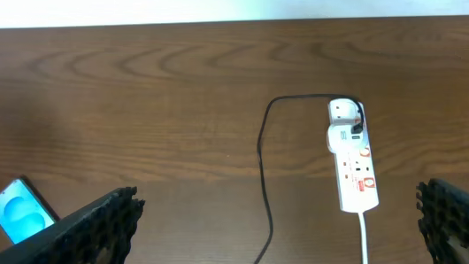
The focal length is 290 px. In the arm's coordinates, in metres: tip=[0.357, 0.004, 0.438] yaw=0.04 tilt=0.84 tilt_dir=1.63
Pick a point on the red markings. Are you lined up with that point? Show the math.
Red markings: pixel (361, 182)
Going straight down, the gripper lands at: (278, 224)
Gap right in the picture ~ 0.147 m
Gap up in the picture ~ 0.067 m
Picture right, in the arm's axes = (cos(yaw), sin(yaw)) = (cos(0.04), sin(0.04)) = (0.999, 0.040)
Picture up, in the arm's axes = (-sin(yaw), cos(yaw)) = (-0.040, 0.999)
Move = gap right * picture right + gap up * picture up = 0.147 * (0.999, 0.040) + 0.067 * (-0.040, 0.999) = (0.144, 0.073) m
New position = tip + move = (0.357, 0.004) + (0.144, 0.073) = (0.501, 0.077) m
Distance to move = sqrt(0.144**2 + 0.073**2) = 0.161 m
Lined up (within 0.02 m)? 0.161 >= 0.02, so no
